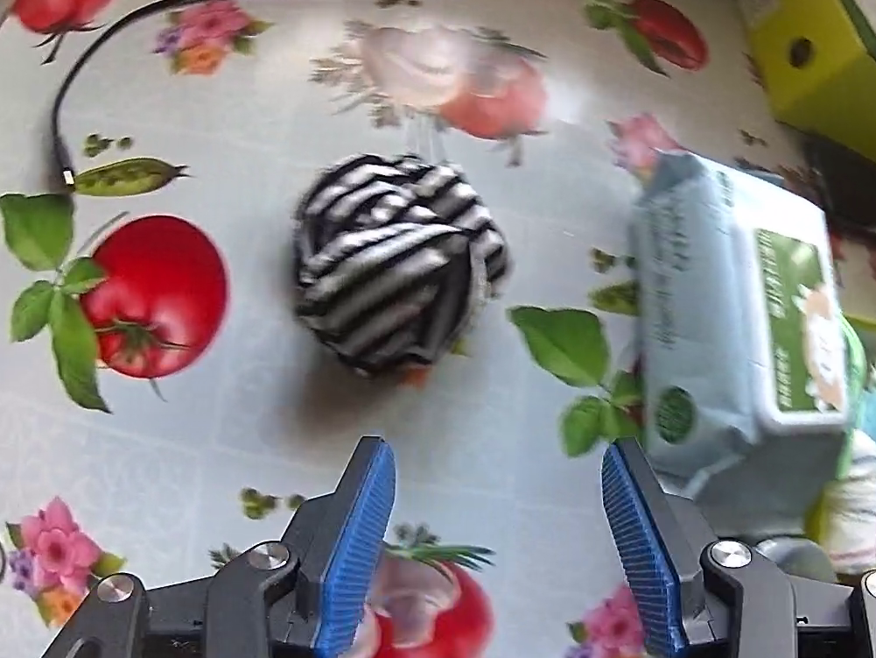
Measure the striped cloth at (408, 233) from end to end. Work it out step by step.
Actual size ≈ 8.0 cm
Edges: (320, 340), (460, 171)
Apparent size = √((460 - 320)² + (340 - 171)²) = 219 px
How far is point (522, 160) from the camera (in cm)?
25.7
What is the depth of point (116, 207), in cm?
18.7
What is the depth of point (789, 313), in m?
0.205
